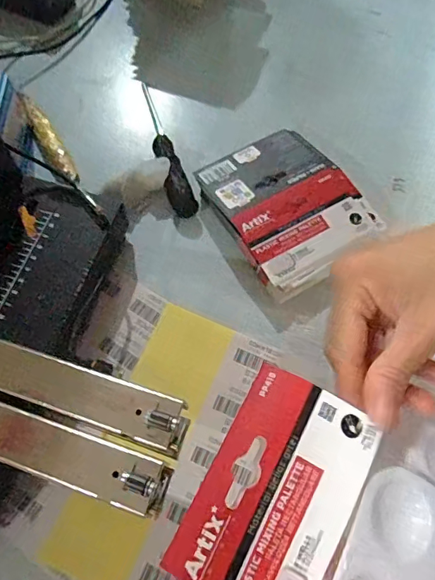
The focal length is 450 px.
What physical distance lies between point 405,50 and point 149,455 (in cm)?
50.6

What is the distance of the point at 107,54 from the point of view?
492mm

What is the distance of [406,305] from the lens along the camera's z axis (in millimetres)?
220

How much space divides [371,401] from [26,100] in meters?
0.423

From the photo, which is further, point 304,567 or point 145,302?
point 145,302

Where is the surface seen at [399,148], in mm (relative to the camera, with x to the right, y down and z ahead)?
(176, -138, 443)

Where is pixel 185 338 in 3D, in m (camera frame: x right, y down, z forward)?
(-0.026, 0.039, 0.361)

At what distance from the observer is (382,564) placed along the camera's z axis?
0.204 meters

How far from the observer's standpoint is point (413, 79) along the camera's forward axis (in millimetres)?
484

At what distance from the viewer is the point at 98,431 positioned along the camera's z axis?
22.2 cm

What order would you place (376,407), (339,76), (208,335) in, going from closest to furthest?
1. (376,407)
2. (208,335)
3. (339,76)

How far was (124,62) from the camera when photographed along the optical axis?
48.3cm

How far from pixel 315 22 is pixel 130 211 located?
330mm

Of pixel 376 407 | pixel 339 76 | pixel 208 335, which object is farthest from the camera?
pixel 339 76

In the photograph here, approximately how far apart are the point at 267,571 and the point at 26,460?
12.2cm

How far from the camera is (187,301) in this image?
0.374 meters

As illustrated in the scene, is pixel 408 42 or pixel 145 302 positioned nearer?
pixel 145 302

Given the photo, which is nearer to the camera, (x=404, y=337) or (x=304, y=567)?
(x=304, y=567)

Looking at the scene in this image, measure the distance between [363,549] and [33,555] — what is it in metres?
0.217

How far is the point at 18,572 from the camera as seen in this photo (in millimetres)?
291

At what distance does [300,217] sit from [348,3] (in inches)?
13.18

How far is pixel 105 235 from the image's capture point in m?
0.380

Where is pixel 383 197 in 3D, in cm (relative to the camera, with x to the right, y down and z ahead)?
(15.3, -8.5, 42.0)
